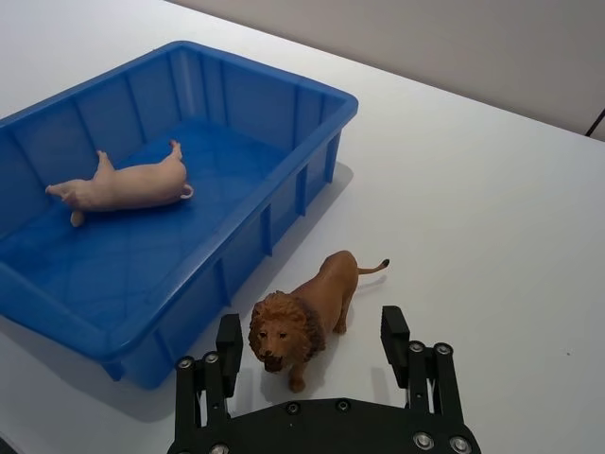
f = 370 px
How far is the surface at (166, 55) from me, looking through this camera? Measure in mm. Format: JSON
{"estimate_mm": 314}

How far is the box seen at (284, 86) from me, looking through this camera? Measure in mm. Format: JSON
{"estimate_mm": 297}

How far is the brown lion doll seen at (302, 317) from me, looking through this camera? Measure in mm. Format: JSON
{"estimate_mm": 159}

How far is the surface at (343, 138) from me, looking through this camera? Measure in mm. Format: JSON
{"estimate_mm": 368}

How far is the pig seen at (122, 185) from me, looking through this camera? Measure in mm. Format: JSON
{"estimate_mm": 259}

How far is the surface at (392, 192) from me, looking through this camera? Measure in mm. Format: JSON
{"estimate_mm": 318}

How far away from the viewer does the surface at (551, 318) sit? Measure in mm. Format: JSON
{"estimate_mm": 244}

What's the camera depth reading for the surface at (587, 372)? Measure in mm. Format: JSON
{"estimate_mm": 221}

